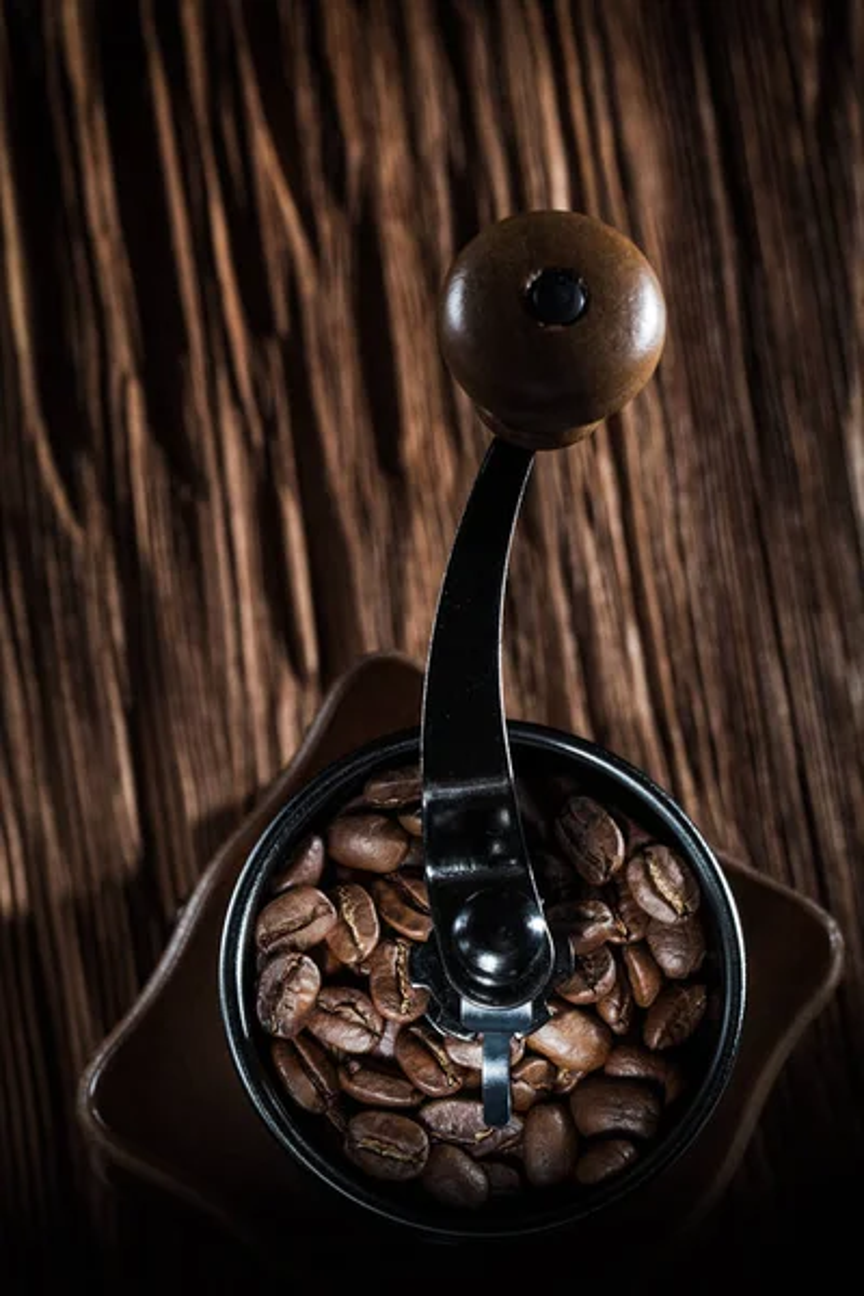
**How far should the jaws open to grab the pile of coffee beans?**
6.1 cm

**In this image, is the wooden knob narrower than 1.1 cm? Reply YES or NO.**
NO

**If I'm looking through this camera, how far away is the pile of coffee beans?**
33.5 cm

